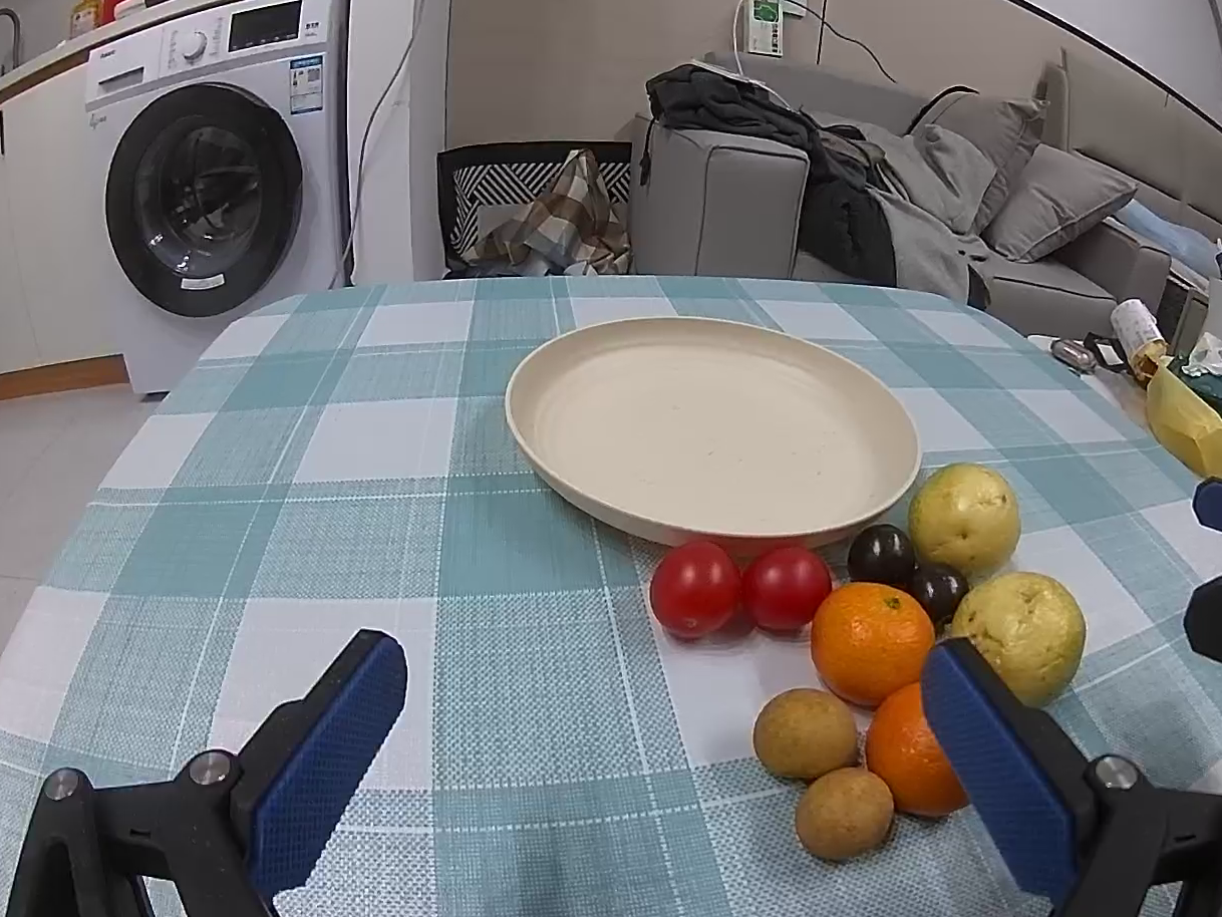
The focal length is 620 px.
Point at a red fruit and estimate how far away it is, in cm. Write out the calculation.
Position in the image: (697, 579)
Edge pixels: (652, 608), (737, 570)
Apparent span = sqrt((737 - 652)**2 + (608 - 570)**2) = 93 px
True span ~ 3.0 cm
Depth = focal length * true span / apparent span = 620 * 3.0 / 93 = 20.0 cm
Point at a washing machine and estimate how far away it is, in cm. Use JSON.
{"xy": [213, 112], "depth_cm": 77.5}
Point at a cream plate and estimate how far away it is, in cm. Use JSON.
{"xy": [675, 429], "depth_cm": 30.5}
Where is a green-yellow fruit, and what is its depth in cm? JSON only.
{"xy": [1020, 619], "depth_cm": 15.9}
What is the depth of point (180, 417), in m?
0.280
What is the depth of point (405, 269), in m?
1.134
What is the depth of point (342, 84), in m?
0.890
